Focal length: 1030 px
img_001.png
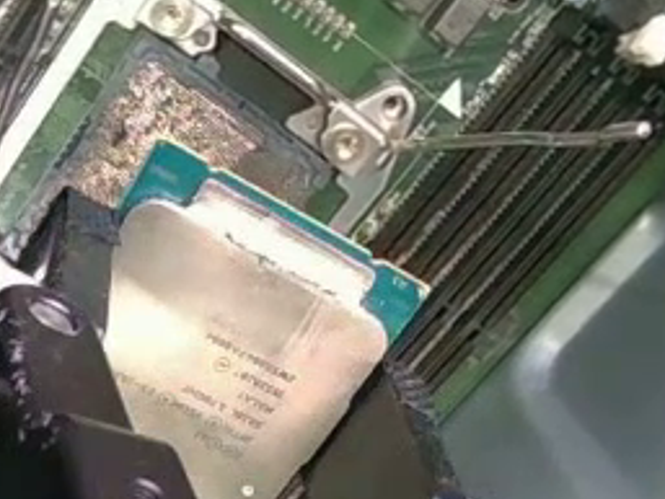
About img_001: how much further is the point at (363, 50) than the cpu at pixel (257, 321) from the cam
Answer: Around 8.4 centimeters
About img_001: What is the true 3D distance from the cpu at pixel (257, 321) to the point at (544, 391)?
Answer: Around 12.0 centimeters
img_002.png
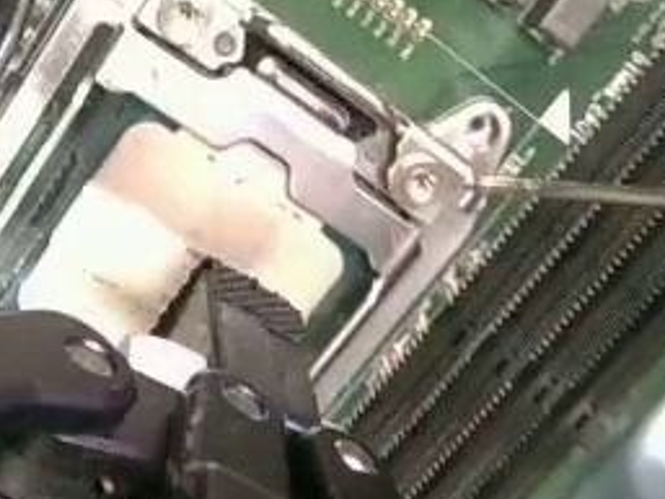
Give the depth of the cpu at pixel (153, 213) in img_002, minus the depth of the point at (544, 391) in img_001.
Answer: -8.4 centimeters
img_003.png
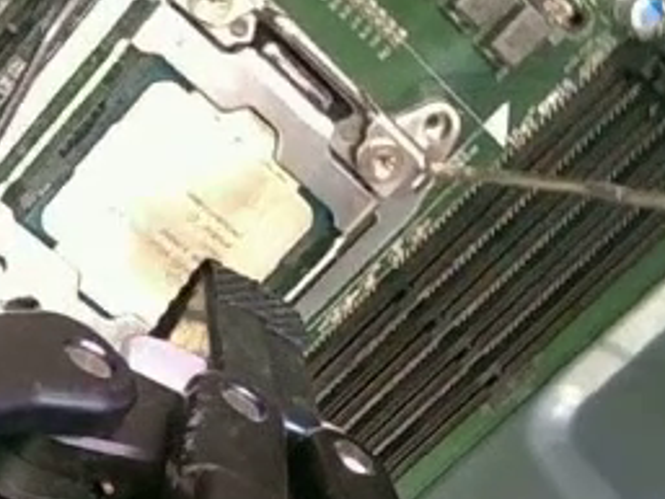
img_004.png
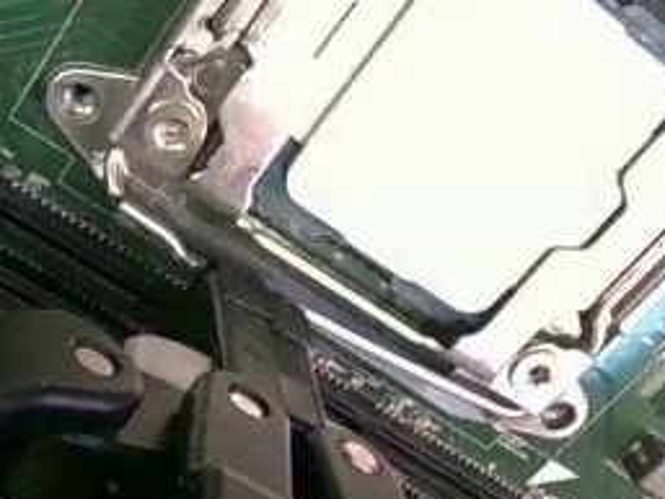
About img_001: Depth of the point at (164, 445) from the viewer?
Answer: Around 9.5 centimeters
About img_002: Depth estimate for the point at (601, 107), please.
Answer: Around 18.3 centimeters
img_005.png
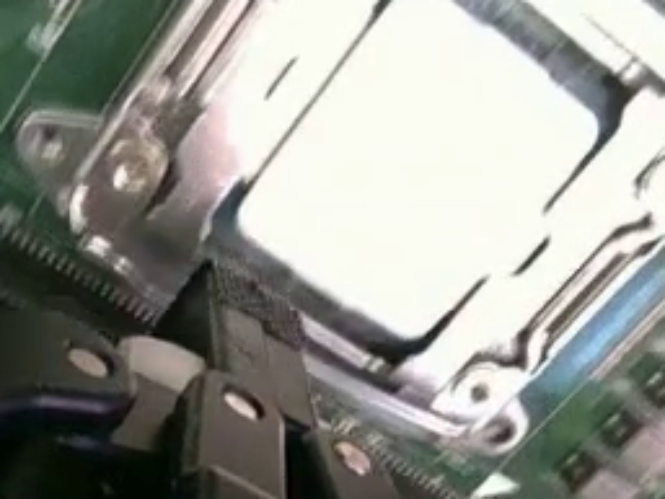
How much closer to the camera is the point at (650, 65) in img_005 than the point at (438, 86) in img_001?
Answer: 7.1 centimeters
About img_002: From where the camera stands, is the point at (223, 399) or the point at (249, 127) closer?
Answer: The point at (223, 399)
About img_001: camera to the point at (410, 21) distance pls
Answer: Around 23.1 centimeters
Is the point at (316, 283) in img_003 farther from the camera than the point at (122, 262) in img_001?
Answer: Yep
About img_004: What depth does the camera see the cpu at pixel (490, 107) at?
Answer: Around 14.7 centimeters
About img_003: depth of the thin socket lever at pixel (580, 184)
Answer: Around 22.4 centimeters
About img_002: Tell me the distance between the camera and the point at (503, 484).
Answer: Around 20.2 centimeters
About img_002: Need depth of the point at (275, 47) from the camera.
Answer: Around 16.4 centimeters
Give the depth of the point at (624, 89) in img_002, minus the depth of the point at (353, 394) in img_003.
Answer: -5.0 centimeters
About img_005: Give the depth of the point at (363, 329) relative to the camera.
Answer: Around 17.1 centimeters
